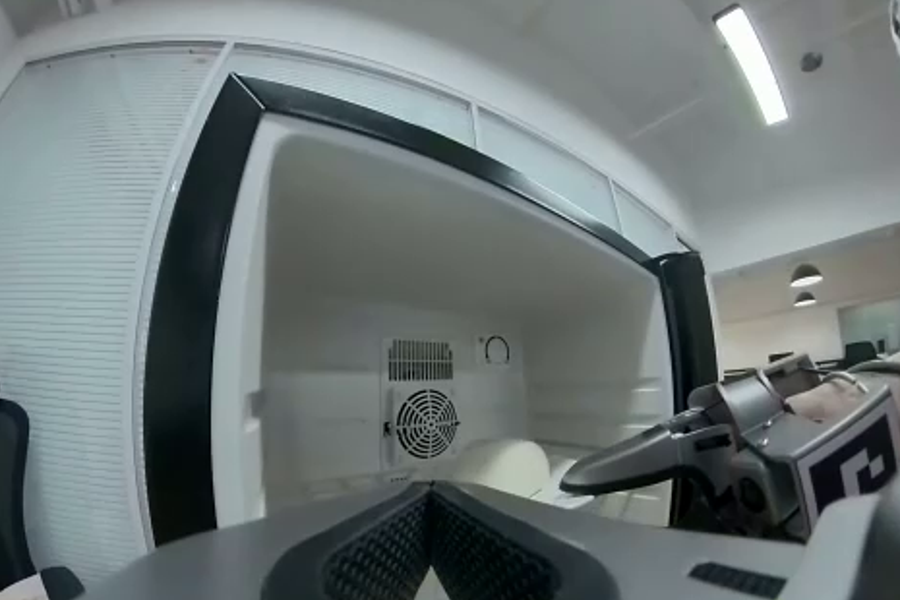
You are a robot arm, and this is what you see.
the fan grille at pixel <424, 419> how wide
I need it in centimeters. Round it.
It measures about 8 cm.

Farther one, the fan grille at pixel <424, 419> or the fridge at pixel <200, 335>?
The fan grille is the farther one.

